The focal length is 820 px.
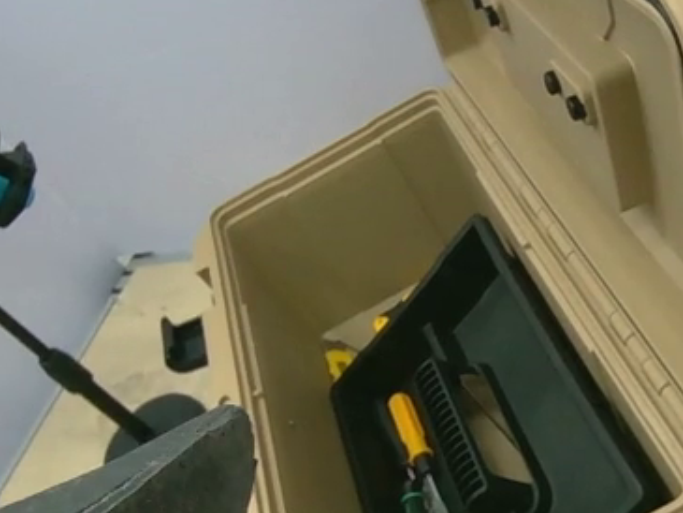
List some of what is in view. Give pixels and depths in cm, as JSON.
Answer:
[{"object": "open tan toolbox", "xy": [268, 330], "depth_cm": 65.0}]

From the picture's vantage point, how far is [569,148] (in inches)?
18.29

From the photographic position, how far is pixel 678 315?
15.09 inches

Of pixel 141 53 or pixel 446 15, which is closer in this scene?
pixel 446 15

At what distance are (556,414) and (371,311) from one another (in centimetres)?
28.4

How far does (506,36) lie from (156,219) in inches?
25.16

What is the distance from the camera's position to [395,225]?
2.441 feet

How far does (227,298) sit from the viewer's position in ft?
2.046

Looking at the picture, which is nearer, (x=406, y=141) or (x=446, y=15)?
(x=446, y=15)

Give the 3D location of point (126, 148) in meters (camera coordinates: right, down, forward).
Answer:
(-0.228, -0.115, 0.958)

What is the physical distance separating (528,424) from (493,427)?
0.099 ft

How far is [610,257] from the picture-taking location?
43.8 centimetres

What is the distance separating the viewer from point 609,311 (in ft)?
1.403

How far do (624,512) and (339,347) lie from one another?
0.393 m

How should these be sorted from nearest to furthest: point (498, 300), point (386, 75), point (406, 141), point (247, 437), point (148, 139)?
point (247, 437) < point (498, 300) < point (406, 141) < point (386, 75) < point (148, 139)

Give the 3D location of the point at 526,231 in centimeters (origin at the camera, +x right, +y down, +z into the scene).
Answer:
(12.0, -1.7, 51.6)

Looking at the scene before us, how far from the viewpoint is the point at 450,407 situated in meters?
0.547

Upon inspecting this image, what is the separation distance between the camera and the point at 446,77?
724 millimetres
